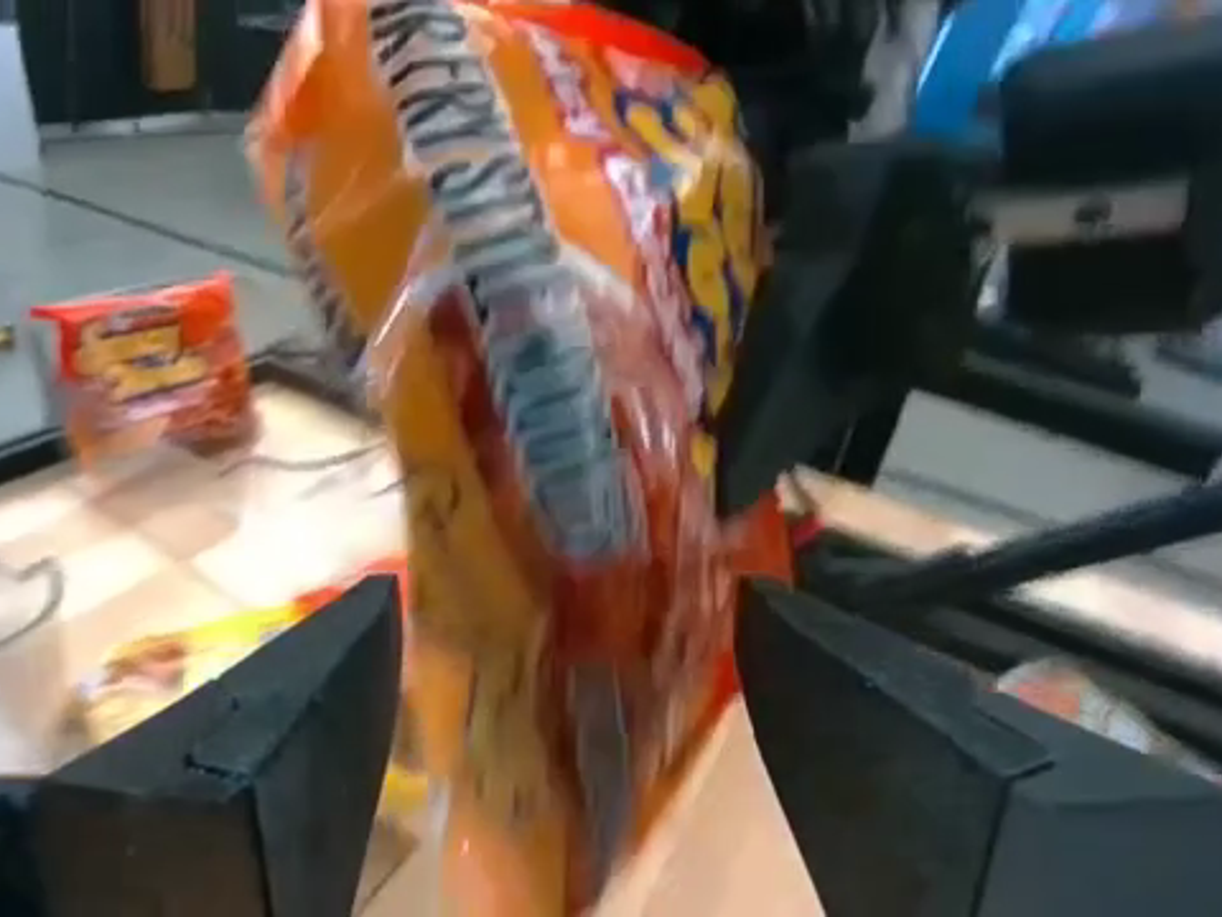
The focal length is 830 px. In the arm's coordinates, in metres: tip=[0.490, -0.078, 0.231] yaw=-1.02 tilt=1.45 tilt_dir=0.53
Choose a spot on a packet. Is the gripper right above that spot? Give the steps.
Packet: at (540, 436)
Spot straight below the gripper: (572, 609)
Gap right in the picture ≈ -0.010 m
Gap up in the picture ≈ -0.002 m
Picture right, in the arm's axes = (cos(yaw), sin(yaw)) = (cos(-1.02), sin(-1.02)) = (0.523, -0.852)
Picture up, in the arm's axes = (-sin(yaw), cos(yaw)) = (0.852, 0.523)
Move = gap right * picture right + gap up * picture up = -0.010 * (0.523, -0.852) + (-0.002) * (0.852, 0.523) = (-0.007, 0.007) m
New position = tip + move = (0.490, -0.078) + (-0.007, 0.007) = (0.483, -0.071) m
Distance to move = sqrt((-0.007)^2 + 0.007^2) = 0.010 m
Lined up (within 0.02 m)? 0.010 < 0.02, so yes
